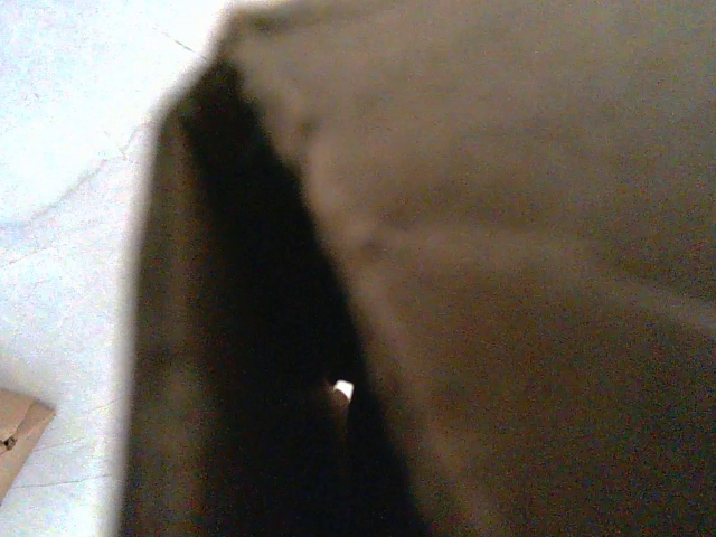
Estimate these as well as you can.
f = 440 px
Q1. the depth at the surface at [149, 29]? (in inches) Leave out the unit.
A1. 9.0

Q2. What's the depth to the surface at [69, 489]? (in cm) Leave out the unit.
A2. 24.6

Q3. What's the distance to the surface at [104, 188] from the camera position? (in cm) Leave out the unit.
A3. 23.0

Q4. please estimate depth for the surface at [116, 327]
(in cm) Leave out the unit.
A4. 24.3

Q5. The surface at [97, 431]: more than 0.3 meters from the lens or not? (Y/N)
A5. N

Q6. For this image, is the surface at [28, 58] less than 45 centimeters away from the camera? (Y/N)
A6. Y

